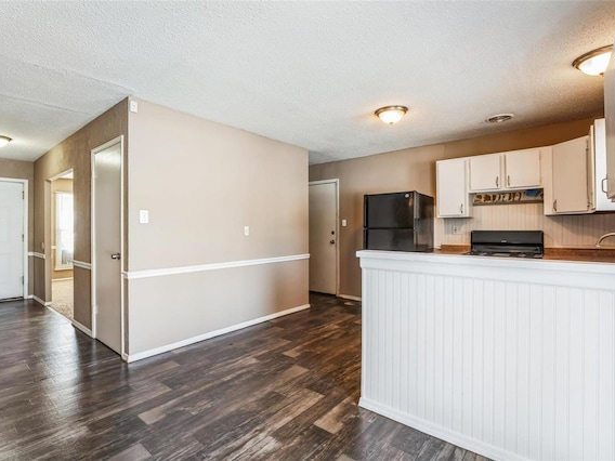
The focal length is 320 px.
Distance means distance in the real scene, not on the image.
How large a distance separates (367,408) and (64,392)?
2230mm

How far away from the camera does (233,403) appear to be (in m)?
2.24

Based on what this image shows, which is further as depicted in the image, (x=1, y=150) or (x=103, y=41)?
(x=1, y=150)

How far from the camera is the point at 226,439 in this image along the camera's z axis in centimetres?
185

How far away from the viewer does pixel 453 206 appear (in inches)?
165

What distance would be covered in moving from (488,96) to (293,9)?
2.14m

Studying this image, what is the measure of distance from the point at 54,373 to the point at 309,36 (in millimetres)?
3286

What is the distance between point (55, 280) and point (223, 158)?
234 inches

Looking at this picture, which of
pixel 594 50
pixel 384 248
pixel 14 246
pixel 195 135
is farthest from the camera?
pixel 14 246

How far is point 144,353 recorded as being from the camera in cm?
293

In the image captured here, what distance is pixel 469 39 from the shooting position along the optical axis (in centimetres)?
207

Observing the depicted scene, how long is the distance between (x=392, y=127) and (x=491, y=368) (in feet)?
9.43

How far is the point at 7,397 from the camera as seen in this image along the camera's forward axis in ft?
7.25

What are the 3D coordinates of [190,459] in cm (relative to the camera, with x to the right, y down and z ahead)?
(-63, 123, 168)

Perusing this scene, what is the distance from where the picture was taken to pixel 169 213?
311 centimetres

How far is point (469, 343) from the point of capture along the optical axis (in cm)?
184

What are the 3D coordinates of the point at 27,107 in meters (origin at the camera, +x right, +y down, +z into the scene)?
(-2.76, -1.21, 3.01)

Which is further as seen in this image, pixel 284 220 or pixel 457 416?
pixel 284 220

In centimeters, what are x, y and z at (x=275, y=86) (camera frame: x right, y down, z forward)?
(-27, -121, 267)

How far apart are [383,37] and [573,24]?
109cm

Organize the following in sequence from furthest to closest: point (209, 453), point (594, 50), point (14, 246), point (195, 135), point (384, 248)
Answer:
point (14, 246), point (384, 248), point (195, 135), point (594, 50), point (209, 453)
